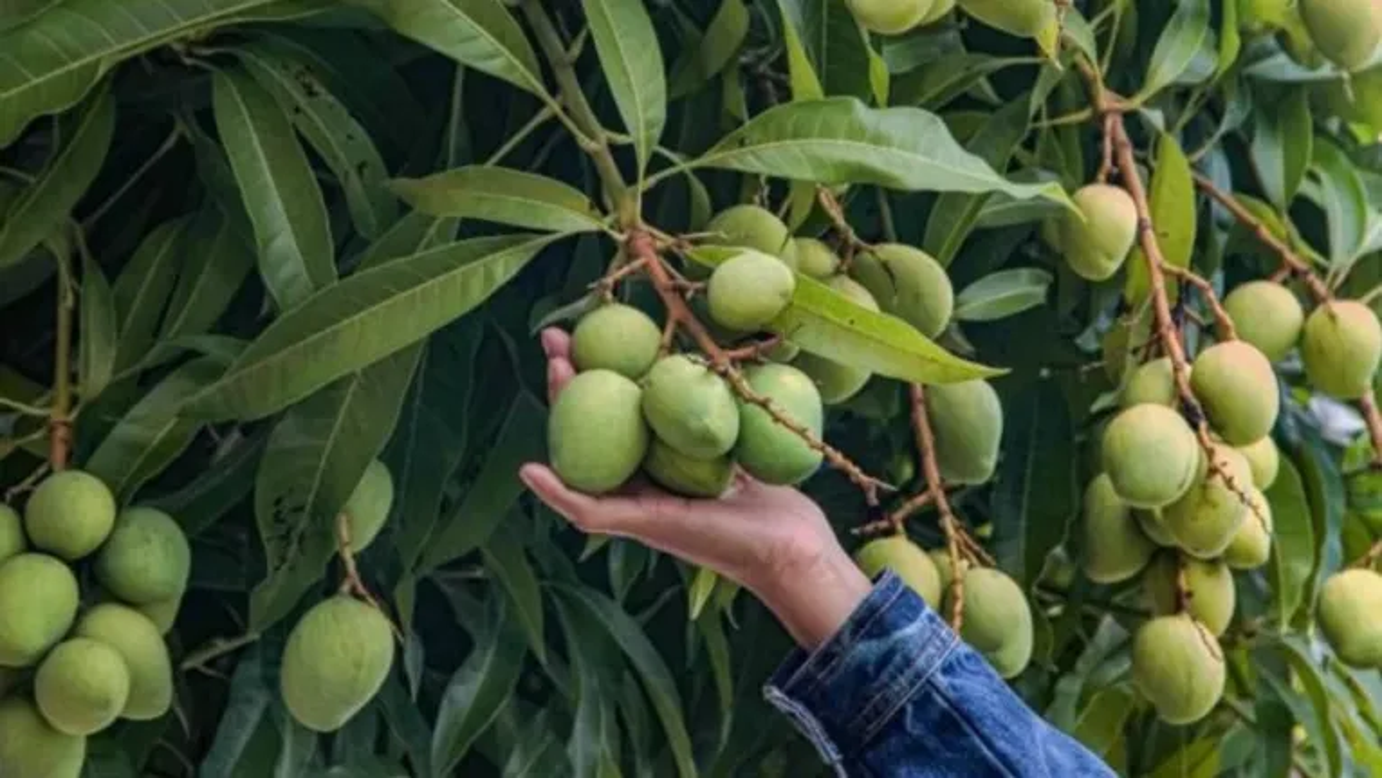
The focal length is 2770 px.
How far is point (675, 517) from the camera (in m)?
1.48
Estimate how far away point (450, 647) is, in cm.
183.5
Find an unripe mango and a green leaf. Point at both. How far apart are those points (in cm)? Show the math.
Unripe mango: at (336, 663), depth ≈ 159.4 cm
Green leaf: at (859, 148), depth ≈ 156.2 cm
Offset across the image ≈ 41.9 cm
Depth offset = 159.4 - 156.2 = 3.2 cm
Distance = √(offset across the image² + depth offset²) = √(41.9² + 3.2²) = 42.0 cm
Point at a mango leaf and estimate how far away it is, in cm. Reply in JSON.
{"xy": [361, 322], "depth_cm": 150.5}
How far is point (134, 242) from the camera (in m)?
1.72
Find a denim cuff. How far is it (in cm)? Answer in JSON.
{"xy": [863, 670], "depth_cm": 155.5}
